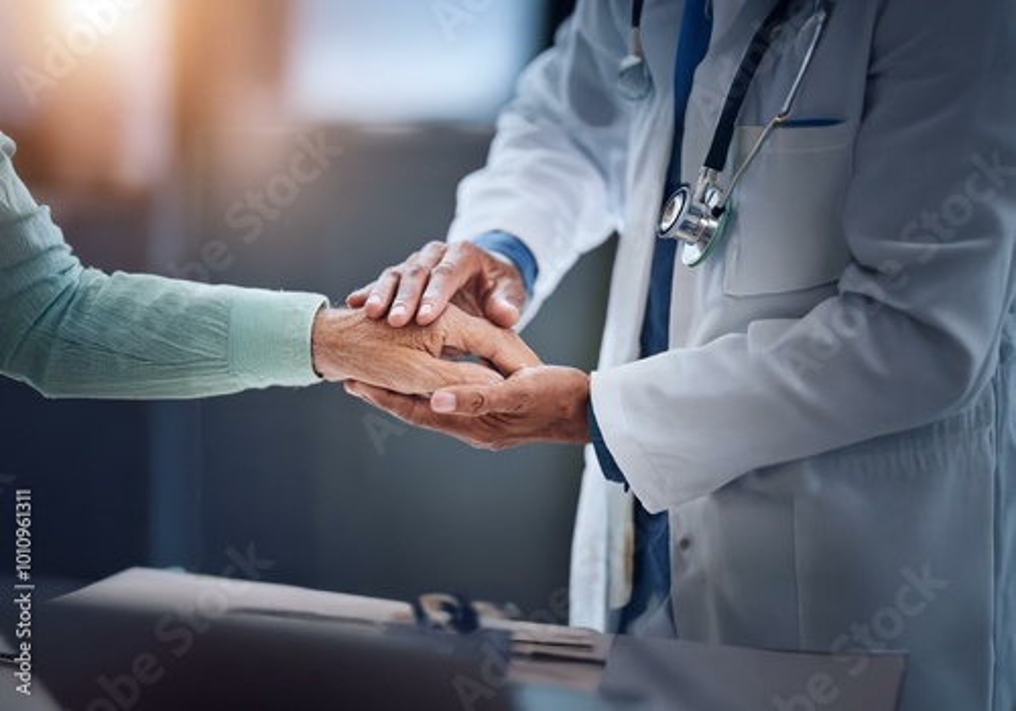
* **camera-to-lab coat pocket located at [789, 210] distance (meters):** 1.3
